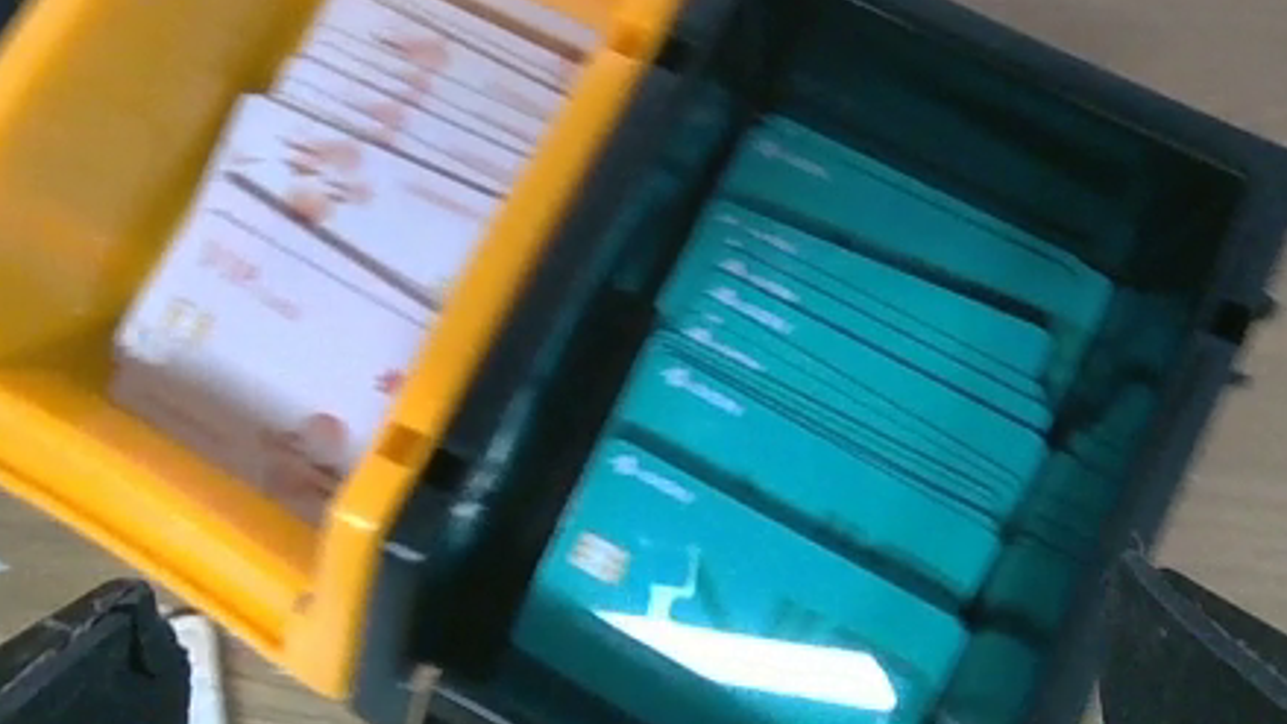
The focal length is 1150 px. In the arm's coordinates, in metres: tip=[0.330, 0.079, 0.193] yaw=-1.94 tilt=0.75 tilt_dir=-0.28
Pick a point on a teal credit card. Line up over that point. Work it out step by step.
Teal credit card: at (731, 634)
Going straight down, the gripper lands at: (708, 600)
Gap right in the image ≈ 0.005 m
Gap up in the image ≈ -0.008 m
Image right, in the arm's axes = (cos(yaw), sin(yaw)) = (cos(-1.94), sin(-1.94)) = (-0.361, -0.933)
Image up, in the arm's axes = (-sin(yaw), cos(yaw)) = (0.933, -0.361)
Move = gap right × image right + gap up × image up = 0.005 × (-0.361, -0.933) + (-0.008) × (0.933, -0.361) = (-0.009, -0.002) m
Goal = tip + move = (0.330, 0.079) + (-0.009, -0.002) = (0.321, 0.077) m
Distance to move = √((-0.009)² + (-0.002)²) = 0.009 m
Lined up to begin with (within 0.02 m)? 0.009 < 0.02, so yes
